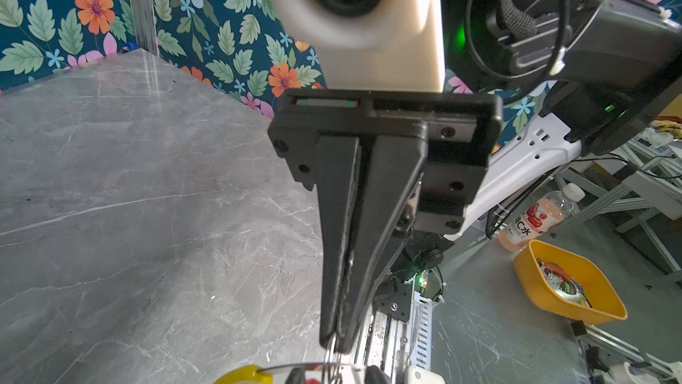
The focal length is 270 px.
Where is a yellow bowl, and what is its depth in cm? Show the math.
Pixel: (605, 284)
Opposite edges: (514, 265), (624, 306)
Size in the image = sqrt((624 - 514)**2 + (306 - 265)**2) = 117 px
Actual size ~ 26.8 cm
Depth = focal length * actual size / size in the image = 270 * 26.8 / 117 = 61.8 cm
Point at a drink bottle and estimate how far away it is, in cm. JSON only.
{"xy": [534, 220], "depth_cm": 64.4}
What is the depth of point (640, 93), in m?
0.291
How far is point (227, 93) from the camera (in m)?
0.747
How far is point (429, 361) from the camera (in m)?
0.451
